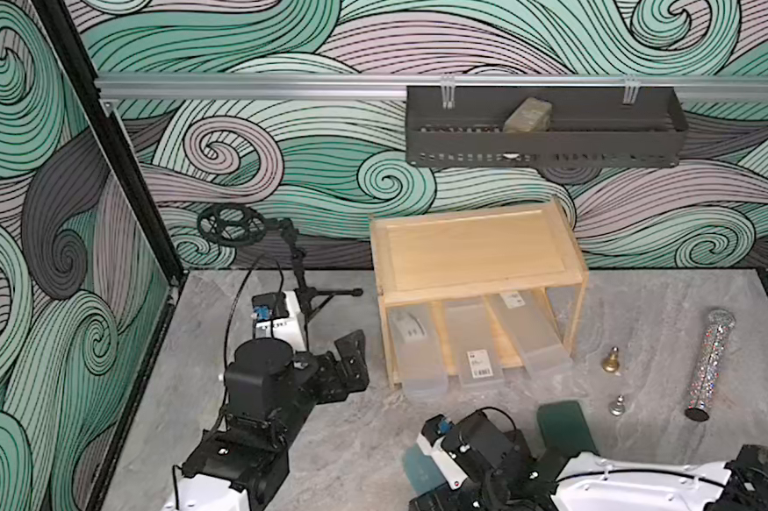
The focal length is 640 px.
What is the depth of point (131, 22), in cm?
91.4
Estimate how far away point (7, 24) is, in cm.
81.6
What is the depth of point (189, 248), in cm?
124.7
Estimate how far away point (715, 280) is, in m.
1.231
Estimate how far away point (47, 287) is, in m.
0.896
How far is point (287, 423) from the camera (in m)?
0.665
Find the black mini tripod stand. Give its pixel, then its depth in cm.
(226, 223), 95.0 cm
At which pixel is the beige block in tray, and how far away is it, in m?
(531, 115), 0.928 m
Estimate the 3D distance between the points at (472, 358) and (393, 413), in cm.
15.6
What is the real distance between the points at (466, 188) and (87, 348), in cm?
67.0
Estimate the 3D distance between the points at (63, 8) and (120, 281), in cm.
42.4
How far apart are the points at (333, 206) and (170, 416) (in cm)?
46.1
